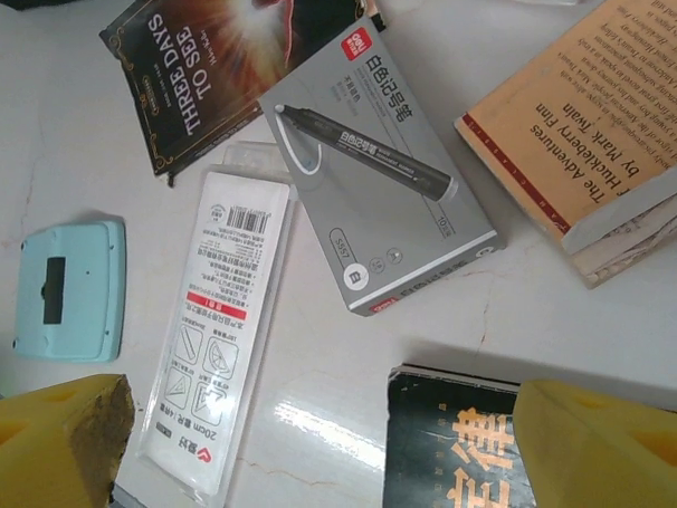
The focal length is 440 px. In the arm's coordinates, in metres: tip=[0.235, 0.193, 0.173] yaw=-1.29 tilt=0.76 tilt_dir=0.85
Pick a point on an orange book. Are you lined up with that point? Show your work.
Orange book: at (588, 151)
Where the gripper would land if lowered vertically: (459, 346)
Offset right in the picture ≈ 0.066 m
Offset up in the picture ≈ 0.090 m
Picture right, in the arm's axes = (cos(yaw), sin(yaw)) = (cos(-1.29), sin(-1.29)) = (0.277, -0.961)
Picture up, in the arm's axes = (-sin(yaw), cos(yaw)) = (0.961, 0.277)
Move = offset right * picture right + offset up * picture up = 0.066 * (0.277, -0.961) + 0.090 * (0.961, 0.277) = (0.105, -0.038) m
Goal = tip + move = (0.235, 0.193) + (0.105, -0.038) = (0.340, 0.155) m
Length of the move = sqrt(0.105^2 + (-0.038)^2) = 0.112 m
Lined up (within 0.02 m)? 0.112 >= 0.02, so no
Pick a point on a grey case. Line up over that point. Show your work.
Grey case: at (381, 184)
Where the gripper would land if lowered vertically: (459, 346)
Offset right in the picture ≈ -0.029 m
Offset up in the picture ≈ 0.084 m
Picture right, in the arm's axes = (cos(yaw), sin(yaw)) = (cos(-1.29), sin(-1.29)) = (0.277, -0.961)
Picture up, in the arm's axes = (-sin(yaw), cos(yaw)) = (0.961, 0.277)
Move = offset right * picture right + offset up * picture up = -0.029 * (0.277, -0.961) + 0.084 * (0.961, 0.277) = (0.073, 0.051) m
Goal = tip + move = (0.235, 0.193) + (0.073, 0.051) = (0.308, 0.244) m
Length of the move = sqrt(0.073^2 + 0.051^2) = 0.089 m
Already lined up (within 0.02 m)? 0.089 >= 0.02, so no
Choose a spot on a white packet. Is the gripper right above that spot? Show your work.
White packet: at (219, 318)
Where the gripper would land if lowered vertically: (459, 346)
Offset right in the picture ≈ -0.159 m
Offset up in the picture ≈ 0.012 m
Picture right, in the arm's axes = (cos(yaw), sin(yaw)) = (cos(-1.29), sin(-1.29)) = (0.277, -0.961)
Picture up, in the arm's axes = (-sin(yaw), cos(yaw)) = (0.961, 0.277)
Move = offset right * picture right + offset up * picture up = -0.159 * (0.277, -0.961) + 0.012 * (0.961, 0.277) = (-0.033, 0.156) m
Goal = tip + move = (0.235, 0.193) + (-0.033, 0.156) = (0.202, 0.349) m
Length of the move = sqrt((-0.033)^2 + 0.156^2) = 0.159 m
Lined up (within 0.02 m)? 0.159 >= 0.02, so no
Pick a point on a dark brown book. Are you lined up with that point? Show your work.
Dark brown book: at (241, 50)
Where the gripper would land if lowered vertically: (459, 346)
Offset right in the picture ≈ -0.143 m
Offset up in the picture ≈ 0.208 m
Picture right, in the arm's axes = (cos(yaw), sin(yaw)) = (cos(-1.29), sin(-1.29)) = (0.277, -0.961)
Picture up, in the arm's axes = (-sin(yaw), cos(yaw)) = (0.961, 0.277)
Move = offset right * picture right + offset up * picture up = -0.143 * (0.277, -0.961) + 0.208 * (0.961, 0.277) = (0.160, 0.195) m
Goal = tip + move = (0.235, 0.193) + (0.160, 0.195) = (0.395, 0.388) m
Length of the move = sqrt(0.160^2 + 0.195^2) = 0.252 m
Lined up (within 0.02 m)? 0.252 >= 0.02, so no
